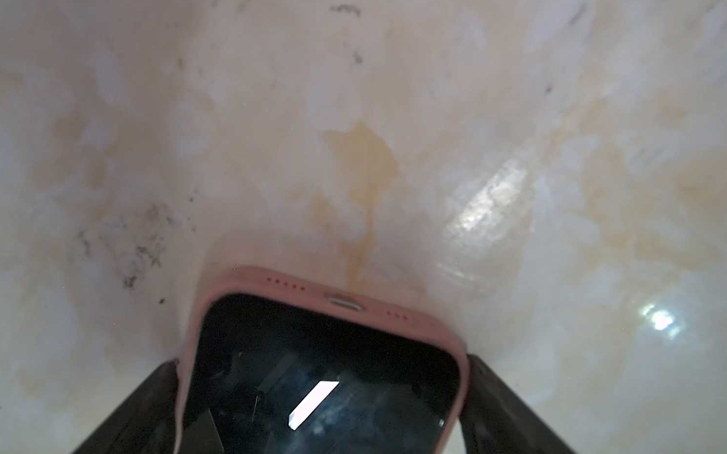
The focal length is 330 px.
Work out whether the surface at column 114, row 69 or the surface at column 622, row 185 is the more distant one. The surface at column 622, row 185.
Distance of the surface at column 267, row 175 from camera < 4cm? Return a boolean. False
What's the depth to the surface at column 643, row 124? 8.6cm.
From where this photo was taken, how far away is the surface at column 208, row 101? 7.3cm.
